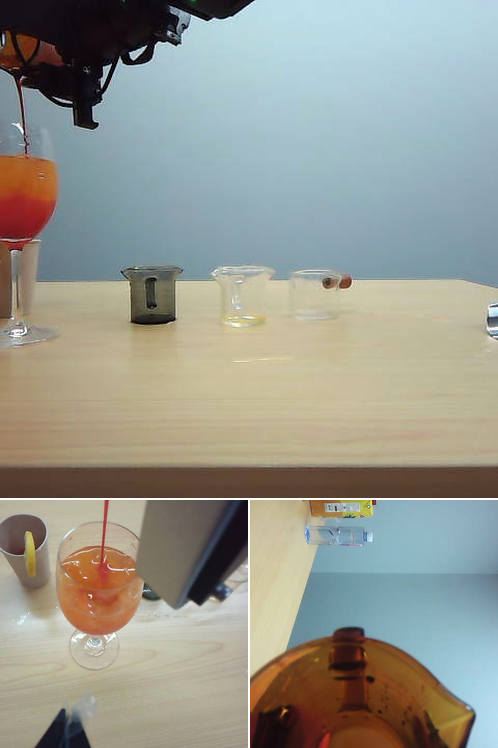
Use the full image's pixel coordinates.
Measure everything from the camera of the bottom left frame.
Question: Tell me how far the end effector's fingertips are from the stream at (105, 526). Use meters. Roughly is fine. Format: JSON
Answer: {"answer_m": 0.15}

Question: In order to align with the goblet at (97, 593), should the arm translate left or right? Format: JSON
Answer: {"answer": "right"}

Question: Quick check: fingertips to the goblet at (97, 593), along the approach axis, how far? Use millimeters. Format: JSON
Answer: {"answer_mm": 95}

